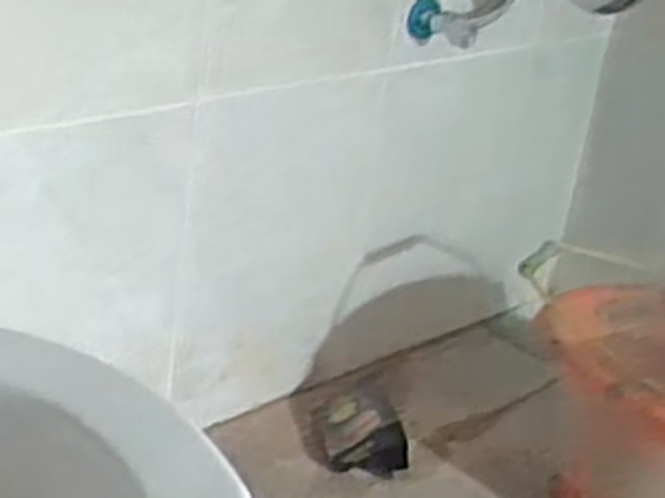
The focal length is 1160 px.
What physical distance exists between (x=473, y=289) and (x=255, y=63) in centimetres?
51.5

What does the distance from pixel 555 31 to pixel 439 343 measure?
0.40 meters

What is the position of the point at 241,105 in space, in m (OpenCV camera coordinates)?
(-0.083, -0.131, 1.049)

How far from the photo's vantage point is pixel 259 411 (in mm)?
1230

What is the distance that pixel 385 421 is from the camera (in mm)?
1142

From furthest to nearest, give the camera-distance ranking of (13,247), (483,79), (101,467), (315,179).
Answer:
1. (483,79)
2. (315,179)
3. (13,247)
4. (101,467)

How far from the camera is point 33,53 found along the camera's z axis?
2.850ft

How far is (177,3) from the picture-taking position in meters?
0.95

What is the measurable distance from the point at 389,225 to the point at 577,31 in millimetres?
349

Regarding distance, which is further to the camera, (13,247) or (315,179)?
(315,179)

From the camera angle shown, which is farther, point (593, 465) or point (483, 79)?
point (483, 79)

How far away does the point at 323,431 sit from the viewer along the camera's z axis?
1.20 meters

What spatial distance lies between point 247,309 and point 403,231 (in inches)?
8.65

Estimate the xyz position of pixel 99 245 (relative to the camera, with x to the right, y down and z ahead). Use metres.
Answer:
(-0.200, -0.003, 0.984)

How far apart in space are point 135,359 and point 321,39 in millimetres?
350

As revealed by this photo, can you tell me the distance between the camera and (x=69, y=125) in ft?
3.01

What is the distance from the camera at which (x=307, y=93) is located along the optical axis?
3.646ft

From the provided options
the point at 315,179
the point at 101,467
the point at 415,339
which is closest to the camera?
the point at 101,467

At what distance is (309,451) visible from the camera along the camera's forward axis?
3.859 ft

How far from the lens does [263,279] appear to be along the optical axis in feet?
3.80

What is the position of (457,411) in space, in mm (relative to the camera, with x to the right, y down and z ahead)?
(146, 190, 1399)

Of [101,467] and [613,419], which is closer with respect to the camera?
[101,467]

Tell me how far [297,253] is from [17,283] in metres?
0.34
